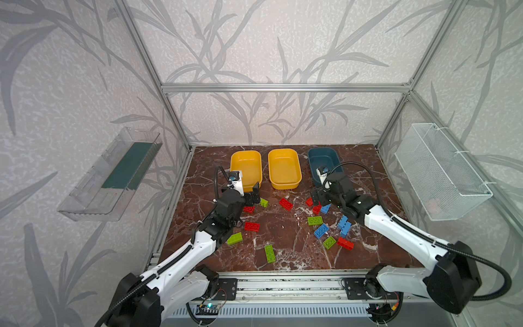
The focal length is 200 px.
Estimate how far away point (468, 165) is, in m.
0.664
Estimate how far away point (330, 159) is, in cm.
115.6
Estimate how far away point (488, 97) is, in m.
0.640
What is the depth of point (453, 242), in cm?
76.7
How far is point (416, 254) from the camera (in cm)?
46.0
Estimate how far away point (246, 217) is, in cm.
93.8
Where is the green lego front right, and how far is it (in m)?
(330, 242), 0.851 m
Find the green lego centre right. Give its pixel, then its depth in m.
(312, 221), 0.909 m
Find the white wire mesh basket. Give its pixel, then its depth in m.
(448, 185), 0.635 m
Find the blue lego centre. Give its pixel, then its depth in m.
(321, 230), 0.883 m
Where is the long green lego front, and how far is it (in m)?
(270, 253), 0.818 m
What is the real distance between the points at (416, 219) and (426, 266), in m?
0.617
